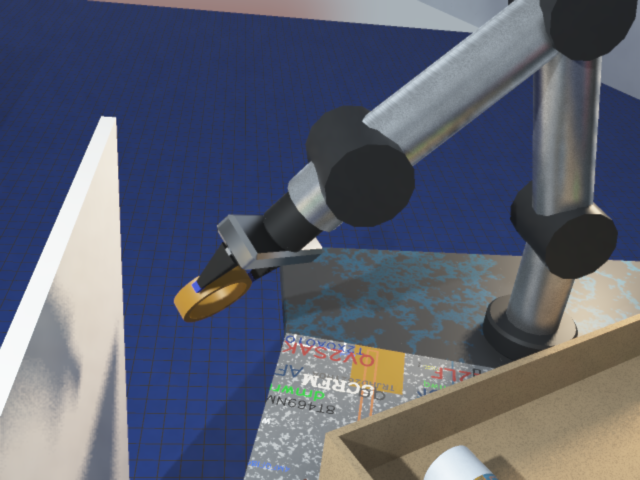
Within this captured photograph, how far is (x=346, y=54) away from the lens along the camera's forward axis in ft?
14.430

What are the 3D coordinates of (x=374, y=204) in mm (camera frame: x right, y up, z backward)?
(55, 36, -751)

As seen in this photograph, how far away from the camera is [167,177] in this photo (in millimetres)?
2810

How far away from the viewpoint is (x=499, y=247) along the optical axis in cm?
262.0

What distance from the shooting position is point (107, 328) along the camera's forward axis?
41.71 inches

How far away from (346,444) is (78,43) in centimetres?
379.1

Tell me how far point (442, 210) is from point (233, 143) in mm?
935

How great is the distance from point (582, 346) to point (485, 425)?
160 millimetres

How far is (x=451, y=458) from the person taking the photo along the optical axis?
0.735 meters

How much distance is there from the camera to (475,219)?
278.2 cm

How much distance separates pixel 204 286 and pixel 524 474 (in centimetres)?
40.3

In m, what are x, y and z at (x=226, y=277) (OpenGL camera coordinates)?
(-0.106, -0.042, -0.845)

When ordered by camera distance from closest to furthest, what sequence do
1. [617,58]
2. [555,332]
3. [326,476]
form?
[326,476] < [555,332] < [617,58]

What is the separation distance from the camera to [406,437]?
79.4cm

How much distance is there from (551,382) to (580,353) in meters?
0.051

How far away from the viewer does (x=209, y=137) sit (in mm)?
3166

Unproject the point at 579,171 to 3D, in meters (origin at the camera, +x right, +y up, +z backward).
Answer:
(0.296, 0.078, -0.850)

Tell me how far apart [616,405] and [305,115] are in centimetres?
273.3

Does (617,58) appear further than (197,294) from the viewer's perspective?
Yes

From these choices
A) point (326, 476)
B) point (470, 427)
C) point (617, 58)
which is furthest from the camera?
point (617, 58)

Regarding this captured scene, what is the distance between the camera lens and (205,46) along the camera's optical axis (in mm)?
4244

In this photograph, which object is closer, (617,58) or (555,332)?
(555,332)
